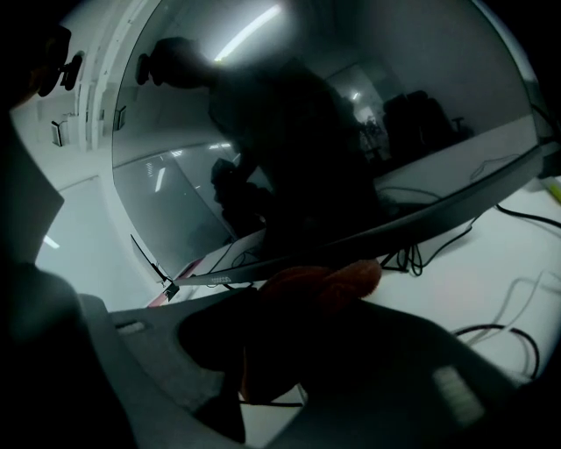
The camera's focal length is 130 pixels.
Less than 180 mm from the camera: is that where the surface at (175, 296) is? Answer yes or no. no
